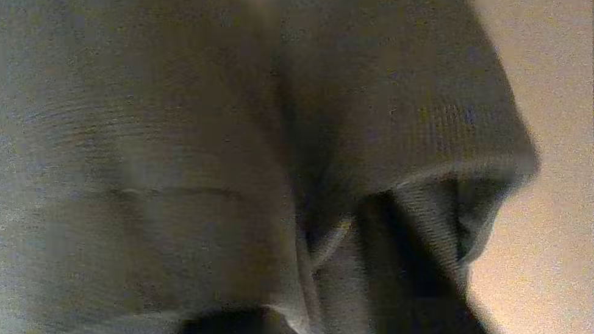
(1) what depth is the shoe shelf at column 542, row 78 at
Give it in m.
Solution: 0.221 metres.
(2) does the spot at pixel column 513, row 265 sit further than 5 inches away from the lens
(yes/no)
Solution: yes
